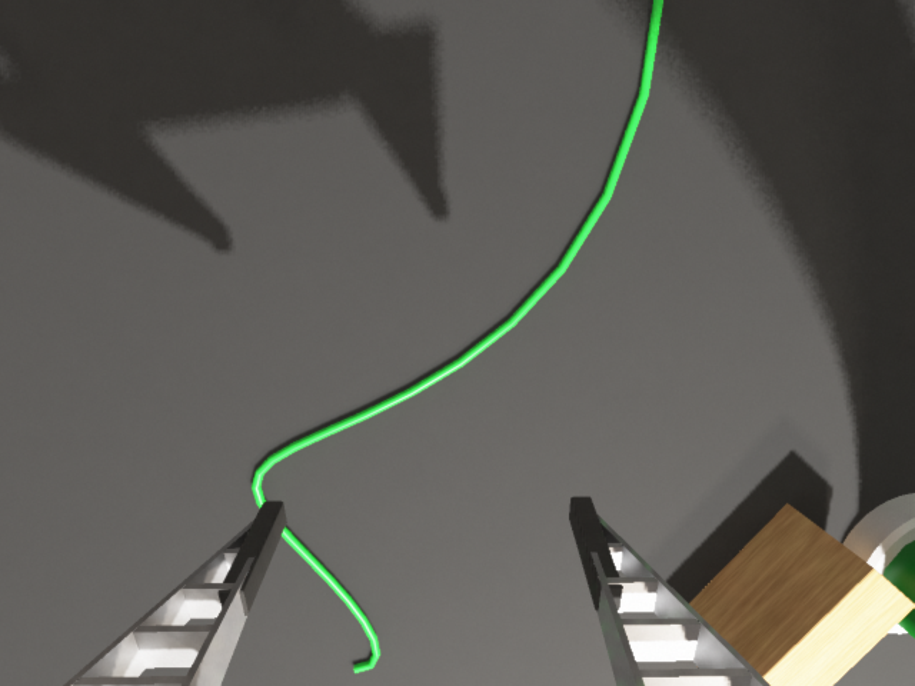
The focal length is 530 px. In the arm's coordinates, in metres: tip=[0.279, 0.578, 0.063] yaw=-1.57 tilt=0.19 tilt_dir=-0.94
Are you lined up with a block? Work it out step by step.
Block: pixel (799, 603)
Spot straight below the gripper: (405, 385)
Error right in the picture ≈ 0.196 m
Error up in the picture ≈ -0.119 m
Picture right, in the arm's axes = (cos(yaw), sin(yaw)) = (cos(-1.57), sin(-1.57)) = (0.001, -1.000)
Picture up, in the arm's axes = (-sin(yaw), cos(yaw)) = (1.000, 0.001)
Move = error right × picture right + error up × picture up = 0.196 × (0.001, -1.000) + (-0.119) × (1.000, 0.001) = (-0.119, -0.196) m
Target = tip + move = (0.279, 0.578) + (-0.119, -0.196) = (0.160, 0.382) m
Distance to move = √((-0.119)² + (-0.196)²) = 0.229 m
Lined up (within 0.02 m)? 0.229 ≥ 0.02, so no
